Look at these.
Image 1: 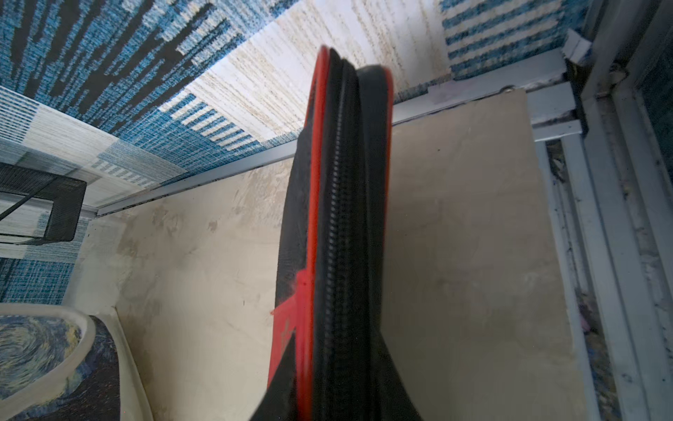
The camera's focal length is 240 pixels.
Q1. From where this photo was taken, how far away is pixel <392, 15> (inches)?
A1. 7.0 inches

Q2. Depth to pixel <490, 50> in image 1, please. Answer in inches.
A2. 7.6 inches

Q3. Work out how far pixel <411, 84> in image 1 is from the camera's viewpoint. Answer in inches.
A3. 9.0 inches

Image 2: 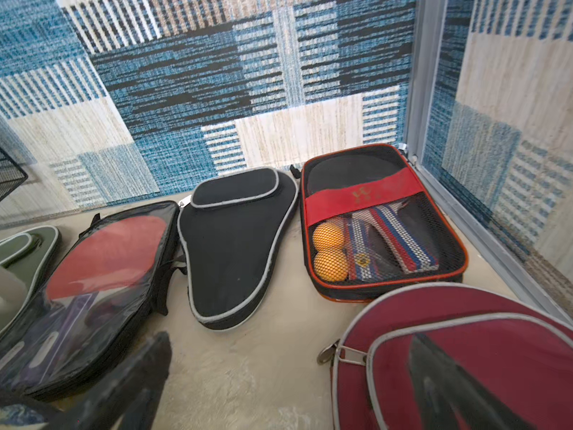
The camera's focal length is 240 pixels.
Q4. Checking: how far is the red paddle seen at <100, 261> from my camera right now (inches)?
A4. 14.3 inches

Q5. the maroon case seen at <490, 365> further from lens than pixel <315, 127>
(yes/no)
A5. No

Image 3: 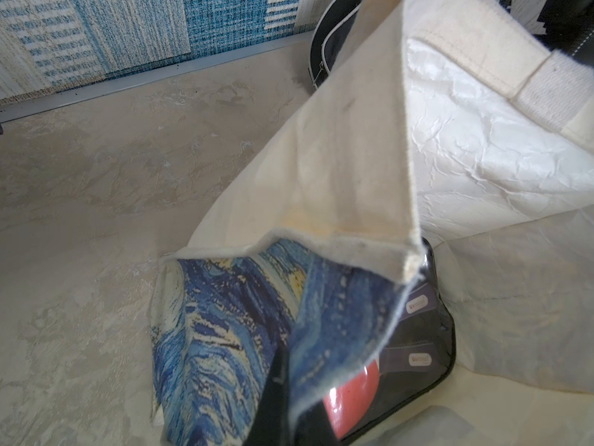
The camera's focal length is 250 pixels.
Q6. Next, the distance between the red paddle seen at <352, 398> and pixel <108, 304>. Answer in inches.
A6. 10.4 inches

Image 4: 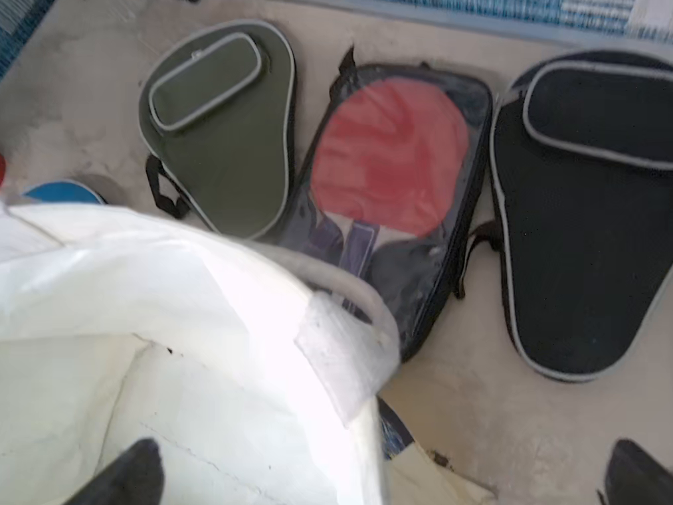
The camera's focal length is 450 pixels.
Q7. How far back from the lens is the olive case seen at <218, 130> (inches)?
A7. 20.8 inches

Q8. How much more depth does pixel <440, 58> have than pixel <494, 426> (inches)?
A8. 4.7 inches

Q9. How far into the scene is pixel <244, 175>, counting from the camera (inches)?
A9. 19.5 inches

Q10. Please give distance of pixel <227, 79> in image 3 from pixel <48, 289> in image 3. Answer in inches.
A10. 13.4 inches

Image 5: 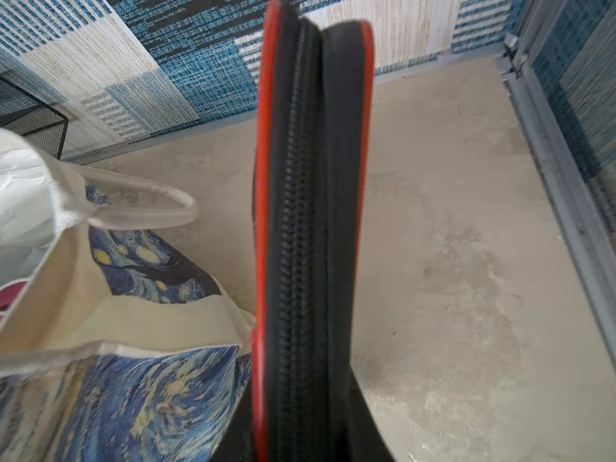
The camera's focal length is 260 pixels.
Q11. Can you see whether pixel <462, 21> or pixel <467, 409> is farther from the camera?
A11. Pixel <462, 21>

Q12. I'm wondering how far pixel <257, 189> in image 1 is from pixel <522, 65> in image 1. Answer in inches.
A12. 11.6 inches

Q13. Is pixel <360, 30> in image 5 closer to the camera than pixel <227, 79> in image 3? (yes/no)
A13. Yes

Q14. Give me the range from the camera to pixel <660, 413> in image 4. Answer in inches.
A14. 12.8 inches

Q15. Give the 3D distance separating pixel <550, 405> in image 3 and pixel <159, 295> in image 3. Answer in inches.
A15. 15.5 inches

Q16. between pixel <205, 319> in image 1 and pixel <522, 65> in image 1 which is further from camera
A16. Pixel <205, 319> in image 1

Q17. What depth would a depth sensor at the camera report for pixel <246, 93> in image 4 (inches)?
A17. 20.9 inches

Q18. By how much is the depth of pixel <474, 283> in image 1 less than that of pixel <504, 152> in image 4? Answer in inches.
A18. 9.5 inches

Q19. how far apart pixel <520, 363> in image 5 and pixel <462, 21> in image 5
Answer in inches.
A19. 17.0 inches

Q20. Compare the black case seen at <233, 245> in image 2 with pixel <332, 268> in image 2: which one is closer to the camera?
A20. Pixel <332, 268> in image 2

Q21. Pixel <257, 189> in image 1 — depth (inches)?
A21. 12.5 inches

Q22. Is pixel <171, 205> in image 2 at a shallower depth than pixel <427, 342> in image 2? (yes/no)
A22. No

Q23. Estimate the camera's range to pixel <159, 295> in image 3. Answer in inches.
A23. 10.9 inches

